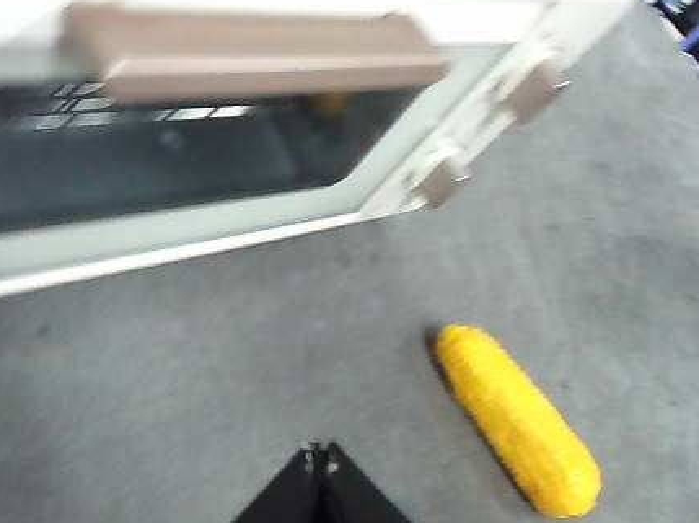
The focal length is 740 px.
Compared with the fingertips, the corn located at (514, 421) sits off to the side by 11.1 cm to the right.
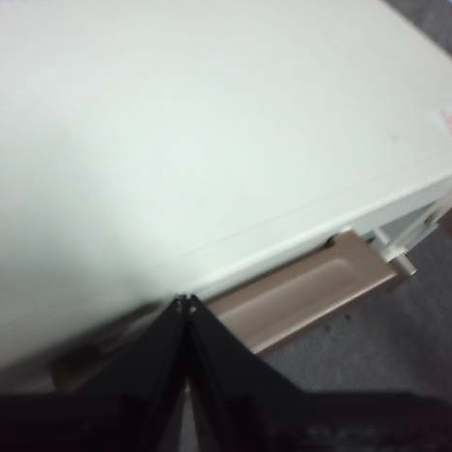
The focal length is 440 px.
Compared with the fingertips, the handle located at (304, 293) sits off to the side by 4.4 cm to the right.
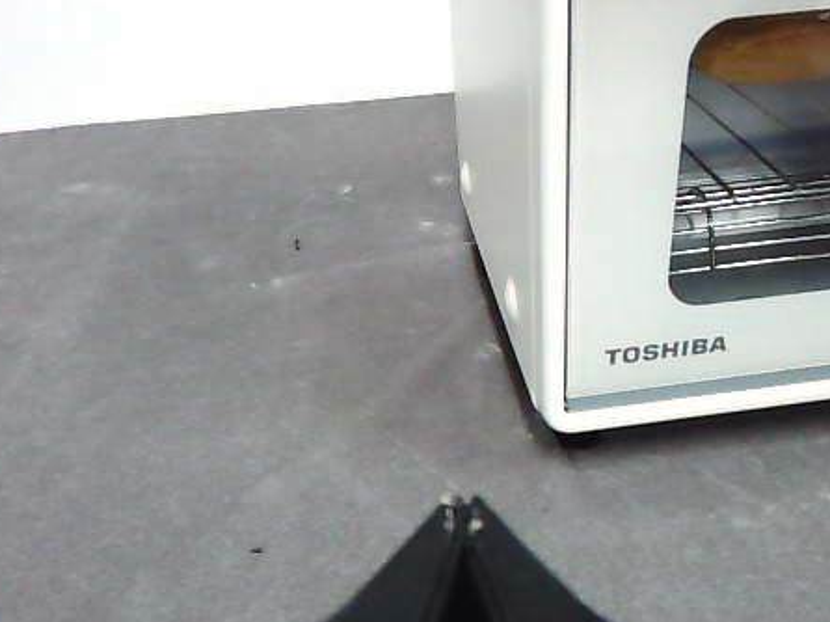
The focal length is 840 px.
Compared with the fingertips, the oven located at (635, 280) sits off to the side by 5.0 cm to the right.
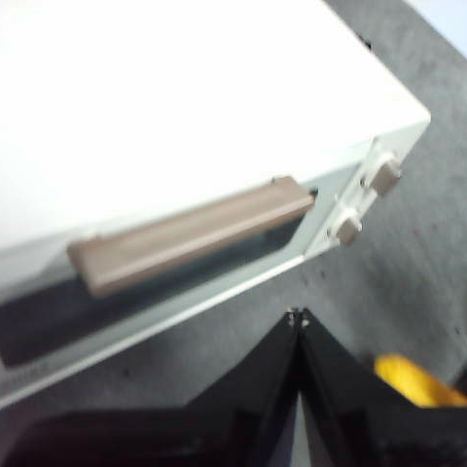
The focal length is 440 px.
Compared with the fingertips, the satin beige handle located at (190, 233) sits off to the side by 5.6 cm to the left.
